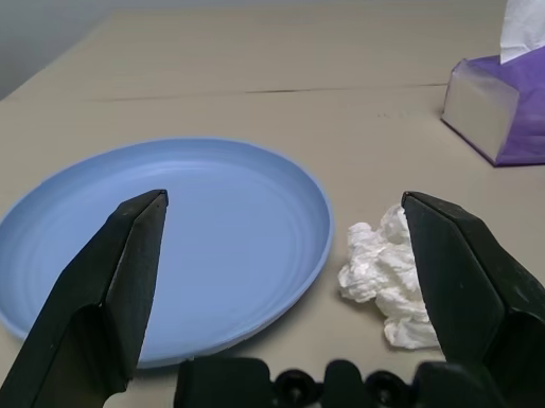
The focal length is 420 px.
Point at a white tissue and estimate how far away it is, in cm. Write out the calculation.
Pixel: (380, 271)
Endpoints: (365, 223), (396, 346)
Size in pixels = sqrt((396 - 365)^2 + (346 - 223)^2) = 127 px
True size: about 5.8 cm
Depth = focal length * true size / size in pixels = 420 * 5.8 / 127 = 19.2 cm
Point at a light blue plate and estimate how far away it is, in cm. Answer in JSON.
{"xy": [250, 226], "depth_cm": 25.9}
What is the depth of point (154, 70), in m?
0.583
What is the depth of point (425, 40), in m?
0.651
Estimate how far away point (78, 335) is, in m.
0.073
